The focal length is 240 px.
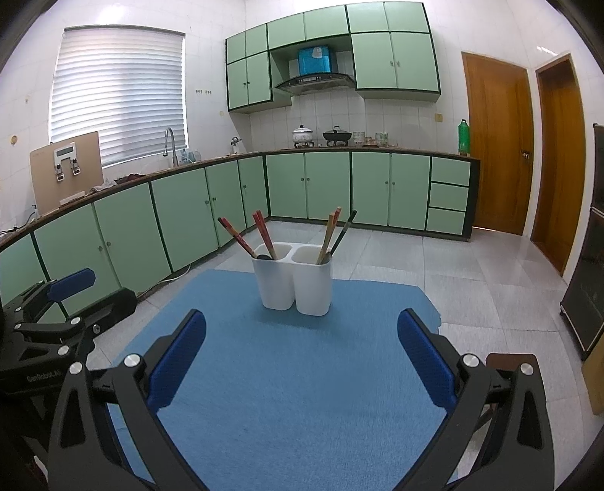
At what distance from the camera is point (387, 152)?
72.87 inches

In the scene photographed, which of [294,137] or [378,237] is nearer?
[378,237]

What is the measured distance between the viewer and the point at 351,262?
167.9cm

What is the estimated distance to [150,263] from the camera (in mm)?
1366

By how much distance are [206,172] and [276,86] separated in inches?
49.48

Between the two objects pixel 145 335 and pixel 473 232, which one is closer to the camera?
pixel 145 335

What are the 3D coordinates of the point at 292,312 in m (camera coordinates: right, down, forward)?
(-0.019, 0.137, 0.470)

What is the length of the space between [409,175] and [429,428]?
2.01 metres

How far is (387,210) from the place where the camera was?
2.08m

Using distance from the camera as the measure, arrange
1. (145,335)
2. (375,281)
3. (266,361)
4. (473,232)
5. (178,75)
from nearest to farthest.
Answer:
(266,361)
(145,335)
(375,281)
(178,75)
(473,232)

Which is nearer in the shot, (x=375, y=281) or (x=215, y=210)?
(x=375, y=281)

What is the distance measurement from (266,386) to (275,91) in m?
2.70

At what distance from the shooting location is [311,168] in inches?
88.09

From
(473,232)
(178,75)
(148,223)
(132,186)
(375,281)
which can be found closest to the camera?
(375,281)

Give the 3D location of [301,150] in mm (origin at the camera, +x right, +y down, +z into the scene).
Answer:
(-4, -942, 2197)

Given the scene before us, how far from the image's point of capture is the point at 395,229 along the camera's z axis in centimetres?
211.6

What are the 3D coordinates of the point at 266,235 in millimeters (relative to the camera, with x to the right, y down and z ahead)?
(-58, -16, 378)

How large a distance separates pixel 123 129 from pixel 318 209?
206.8 cm

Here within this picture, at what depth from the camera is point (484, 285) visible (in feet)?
4.01

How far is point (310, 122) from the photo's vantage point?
8.310 feet

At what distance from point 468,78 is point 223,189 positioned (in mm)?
2789

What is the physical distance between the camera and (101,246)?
3.332 feet

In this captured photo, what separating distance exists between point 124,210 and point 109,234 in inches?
6.94
